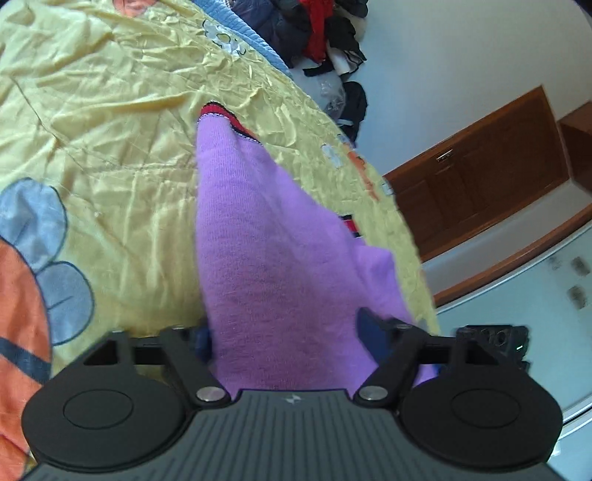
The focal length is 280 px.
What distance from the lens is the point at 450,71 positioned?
149.1cm

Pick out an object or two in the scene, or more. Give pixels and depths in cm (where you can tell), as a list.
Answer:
- purple garment [258, 236]
- quilt [110, 147]: 13.3 cm

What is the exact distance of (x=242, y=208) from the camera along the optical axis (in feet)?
0.492

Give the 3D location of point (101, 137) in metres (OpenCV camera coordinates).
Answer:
(-0.115, -0.066, 0.128)

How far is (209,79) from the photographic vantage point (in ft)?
0.896

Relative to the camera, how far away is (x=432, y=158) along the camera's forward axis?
188.4 cm

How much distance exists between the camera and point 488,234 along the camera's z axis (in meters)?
2.051

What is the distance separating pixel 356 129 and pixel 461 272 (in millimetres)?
1499

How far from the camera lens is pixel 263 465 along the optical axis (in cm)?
4.0

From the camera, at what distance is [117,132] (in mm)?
140

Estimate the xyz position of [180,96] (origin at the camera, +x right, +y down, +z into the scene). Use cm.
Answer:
(-9.7, -13.1, 20.2)

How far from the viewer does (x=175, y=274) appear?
138 millimetres

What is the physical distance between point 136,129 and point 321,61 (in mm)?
1567

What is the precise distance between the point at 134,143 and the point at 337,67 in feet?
5.266

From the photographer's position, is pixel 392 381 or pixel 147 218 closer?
pixel 392 381

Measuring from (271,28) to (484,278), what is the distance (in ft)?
5.156

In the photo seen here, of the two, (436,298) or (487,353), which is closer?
(487,353)

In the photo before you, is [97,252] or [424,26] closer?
[97,252]
